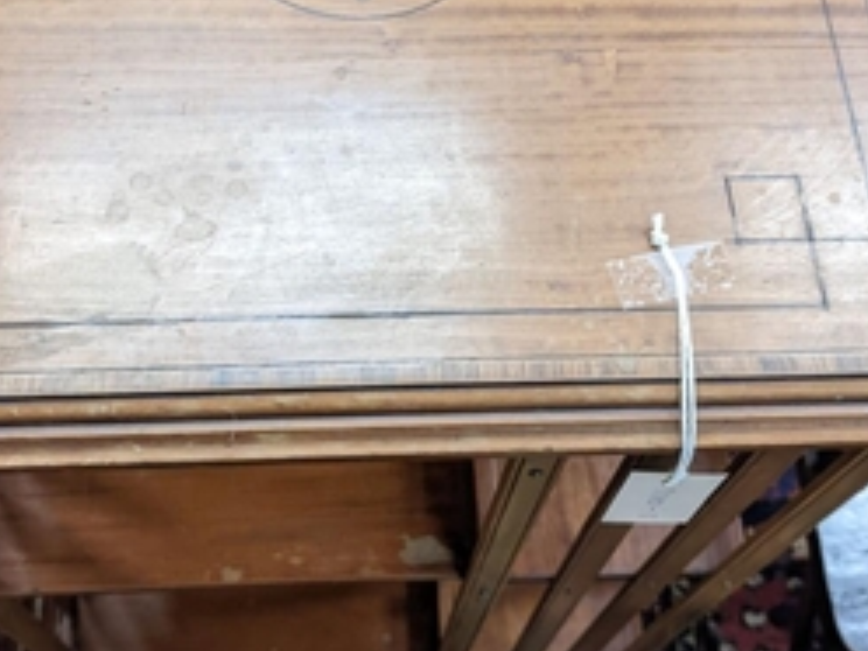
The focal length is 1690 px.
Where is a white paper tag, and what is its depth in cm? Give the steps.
Position in the image: (659, 495)
Edge pixels: (603, 512), (722, 484)
Size in the image = √((722 − 603)² + (512 − 484)²) = 122 px
Real size ≈ 5.1 cm
Distance from the camera = focal length × real size / size in the image = 1690 × 5.1 / 122 = 70.6 cm
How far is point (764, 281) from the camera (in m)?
0.672
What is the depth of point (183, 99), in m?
0.703
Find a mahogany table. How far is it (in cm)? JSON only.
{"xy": [351, 124], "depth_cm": 70.0}
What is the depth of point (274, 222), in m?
0.676
